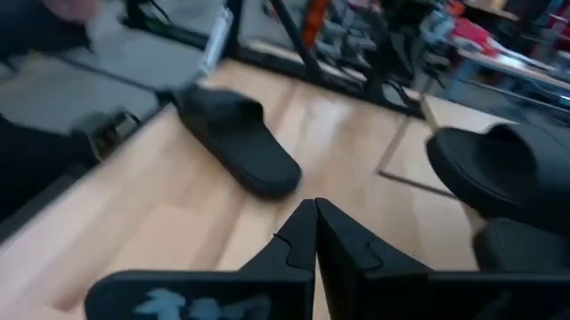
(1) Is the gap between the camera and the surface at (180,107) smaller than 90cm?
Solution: Yes.
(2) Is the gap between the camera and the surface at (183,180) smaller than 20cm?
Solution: No.
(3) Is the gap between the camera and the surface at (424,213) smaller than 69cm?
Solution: Yes.
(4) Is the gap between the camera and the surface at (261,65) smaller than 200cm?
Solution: Yes.
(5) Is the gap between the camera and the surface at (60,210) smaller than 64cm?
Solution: Yes.
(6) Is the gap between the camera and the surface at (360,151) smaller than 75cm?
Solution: Yes.
